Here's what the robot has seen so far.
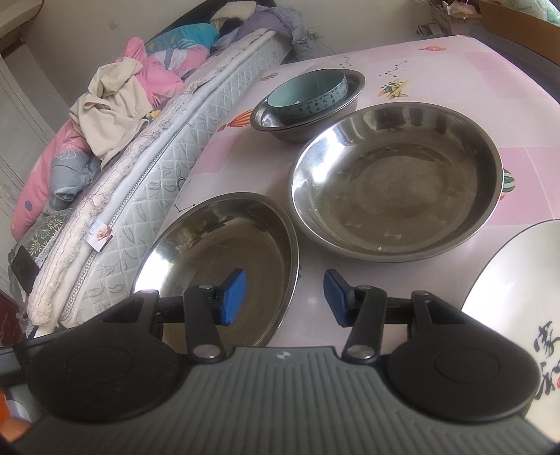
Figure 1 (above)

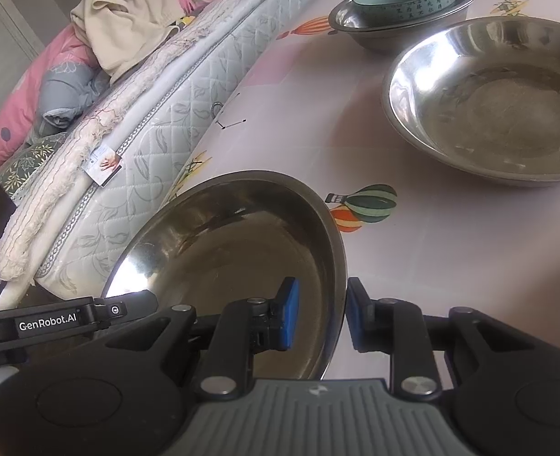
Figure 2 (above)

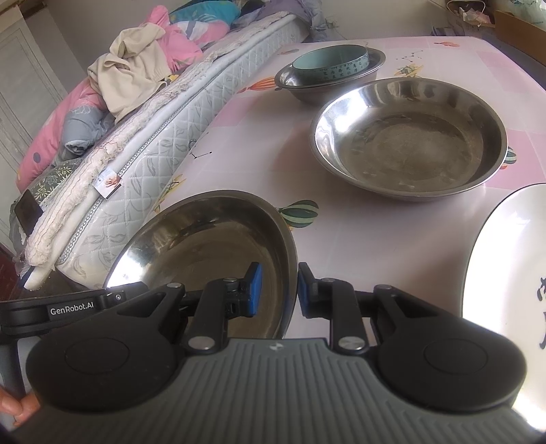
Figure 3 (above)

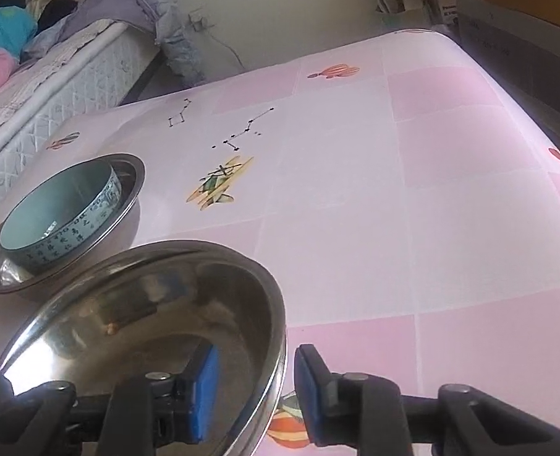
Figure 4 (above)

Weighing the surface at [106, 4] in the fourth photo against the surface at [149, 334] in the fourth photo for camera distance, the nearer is the surface at [149, 334] in the fourth photo.
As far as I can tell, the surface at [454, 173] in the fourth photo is 12.1 inches from the camera.
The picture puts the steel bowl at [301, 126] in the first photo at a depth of 11.5 inches.
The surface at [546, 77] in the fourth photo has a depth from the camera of 27.5 inches.
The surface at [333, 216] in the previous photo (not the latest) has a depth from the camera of 8.4 inches.
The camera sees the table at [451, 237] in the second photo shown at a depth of 6.9 inches.
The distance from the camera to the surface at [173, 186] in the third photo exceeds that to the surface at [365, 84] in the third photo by 2.8 inches.
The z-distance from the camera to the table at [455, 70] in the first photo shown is 12.4 inches.
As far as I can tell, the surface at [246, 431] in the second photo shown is 1.9 inches from the camera.
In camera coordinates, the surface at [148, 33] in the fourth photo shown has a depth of 58.1 inches.
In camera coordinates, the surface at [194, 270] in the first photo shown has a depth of 9.4 inches.
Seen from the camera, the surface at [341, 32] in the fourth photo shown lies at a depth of 69.4 inches.
